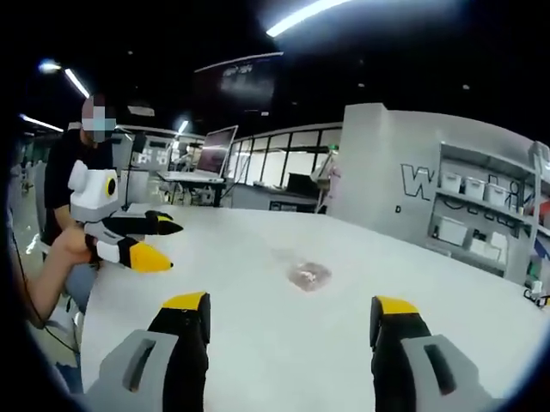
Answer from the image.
Range to the surface at (400, 145)? No need to be exact. Say it as you would aloud.
two hundred forty-eight centimetres

Ranking the resealable bag @ (308, 275) and the bench @ (275, 360) by distance from the camera, which comes out farther?
the resealable bag

Estimate how far from the lens the surface at (400, 113) is. No need to be exact. Say it as you would aloud.
two hundred forty-two centimetres

Give me the depth of the surface at (323, 168). No need to be exact. Say it as you would aloud.
two hundred ninety-five centimetres

